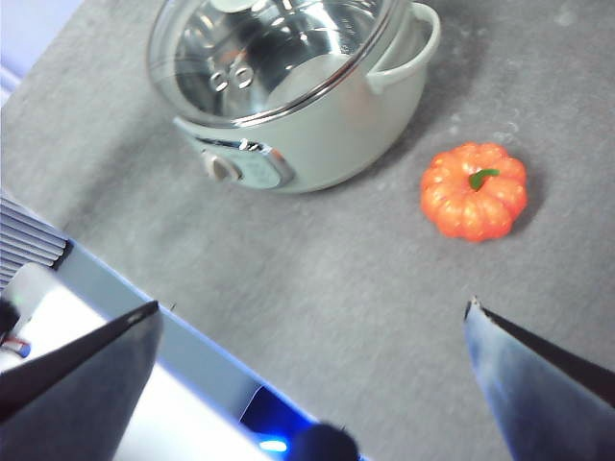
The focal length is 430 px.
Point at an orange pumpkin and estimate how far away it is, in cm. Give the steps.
Location: (473, 184)
Opposite edges: (473, 142), (473, 240)
Size in the image = 240 − 142 = 98 px
Physical size ≈ 7.9 cm
Distance = focal length × physical size / size in the image = 430 × 7.9 / 98 = 34.7 cm
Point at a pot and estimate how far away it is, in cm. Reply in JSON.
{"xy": [253, 82], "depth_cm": 49.1}
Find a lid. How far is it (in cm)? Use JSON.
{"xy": [235, 62], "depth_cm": 48.4}
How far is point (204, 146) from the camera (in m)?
0.378
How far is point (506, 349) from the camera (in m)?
0.108
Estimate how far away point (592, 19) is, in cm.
40.8
